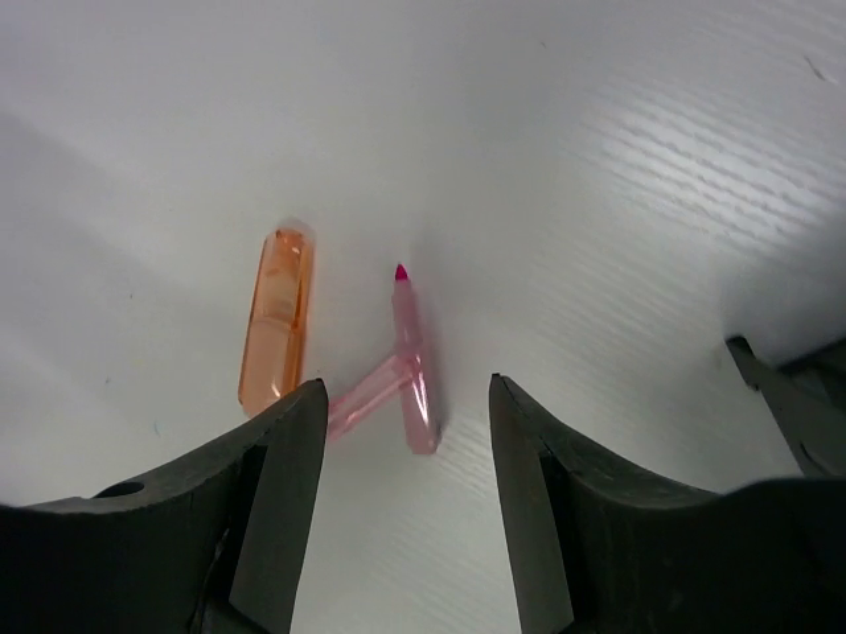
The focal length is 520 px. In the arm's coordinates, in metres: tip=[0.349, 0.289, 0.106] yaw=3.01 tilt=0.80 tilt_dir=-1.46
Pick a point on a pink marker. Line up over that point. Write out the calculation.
Pink marker: pixel (403, 373)
Going straight down, the gripper lands at: (456, 346)
Error right in the image ≈ -0.024 m
Error up in the image ≈ -0.012 m
Image right, in the arm's axes = (cos(yaw), sin(yaw)) = (cos(3.01), sin(3.01)) = (-0.991, 0.131)
Image up, in the arm's axes = (-sin(yaw), cos(yaw)) = (-0.131, -0.991)
Move = error right * image right + error up * image up = -0.024 * (-0.991, 0.131) + (-0.012) * (-0.131, -0.991) = (0.025, 0.009) m
New position = tip + move = (0.349, 0.289) + (0.025, 0.009) = (0.374, 0.298) m
Distance to move = sqrt(0.025^2 + 0.009^2) = 0.027 m
Lined up before moving (within 0.02 m)? 0.027 >= 0.02, so no
